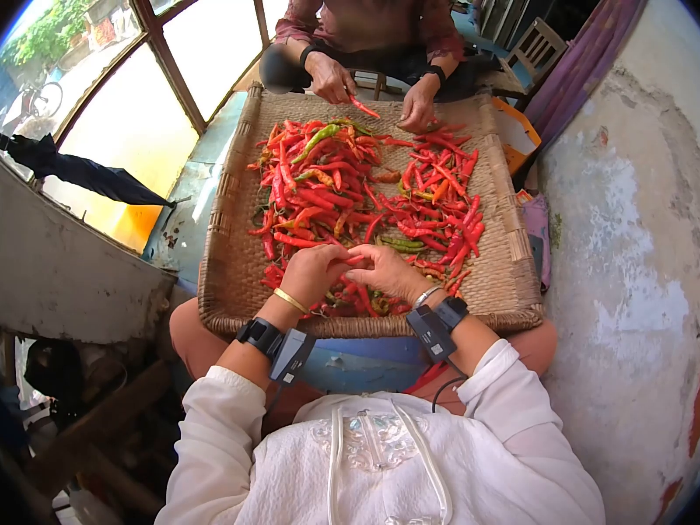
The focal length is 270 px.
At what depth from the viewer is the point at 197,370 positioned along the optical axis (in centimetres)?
34.3

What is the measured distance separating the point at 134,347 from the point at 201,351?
546mm

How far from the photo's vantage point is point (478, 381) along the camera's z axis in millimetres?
283

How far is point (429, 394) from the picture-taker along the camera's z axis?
0.422 m

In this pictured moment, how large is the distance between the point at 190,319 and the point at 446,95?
817 mm

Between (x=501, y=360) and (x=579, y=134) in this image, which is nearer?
(x=501, y=360)

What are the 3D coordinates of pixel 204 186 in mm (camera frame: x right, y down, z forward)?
(-581, -298, 931)

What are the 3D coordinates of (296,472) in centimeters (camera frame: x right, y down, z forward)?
(-5.0, 19.2, 18.7)

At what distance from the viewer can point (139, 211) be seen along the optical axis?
754mm

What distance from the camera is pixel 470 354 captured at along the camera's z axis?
30.1 cm

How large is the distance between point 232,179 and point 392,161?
1.159ft

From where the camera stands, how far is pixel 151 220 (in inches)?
31.85

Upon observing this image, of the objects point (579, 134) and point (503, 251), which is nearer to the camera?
point (503, 251)

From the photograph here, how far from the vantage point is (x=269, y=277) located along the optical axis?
467mm

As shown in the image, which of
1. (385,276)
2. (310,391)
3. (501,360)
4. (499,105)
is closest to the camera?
(501,360)

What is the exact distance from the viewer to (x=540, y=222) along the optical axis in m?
0.689

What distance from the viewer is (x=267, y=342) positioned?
311 mm

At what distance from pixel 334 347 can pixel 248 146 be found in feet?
1.937

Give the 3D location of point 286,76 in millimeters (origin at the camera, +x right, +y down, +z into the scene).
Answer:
(-171, -485, 568)

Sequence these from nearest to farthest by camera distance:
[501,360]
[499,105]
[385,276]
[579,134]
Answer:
[501,360]
[385,276]
[579,134]
[499,105]

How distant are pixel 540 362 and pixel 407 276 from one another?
30.3 cm

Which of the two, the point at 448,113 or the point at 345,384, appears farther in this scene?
the point at 345,384

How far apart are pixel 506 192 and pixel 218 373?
1.933 feet
